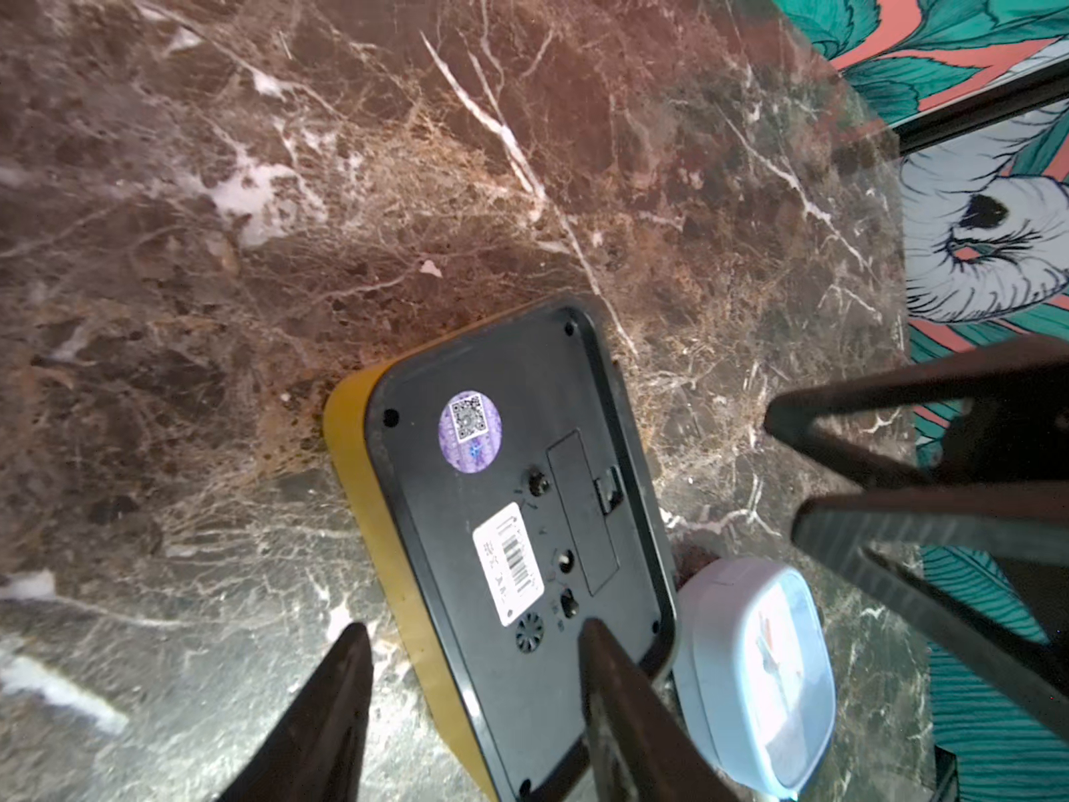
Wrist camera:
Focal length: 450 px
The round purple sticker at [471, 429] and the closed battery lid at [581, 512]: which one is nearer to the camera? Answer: the round purple sticker
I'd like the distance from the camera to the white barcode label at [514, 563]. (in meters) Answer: roughly 0.145 meters
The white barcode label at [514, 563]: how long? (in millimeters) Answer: roughly 32 millimeters
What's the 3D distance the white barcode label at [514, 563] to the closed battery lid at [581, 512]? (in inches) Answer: roughly 1.3 inches
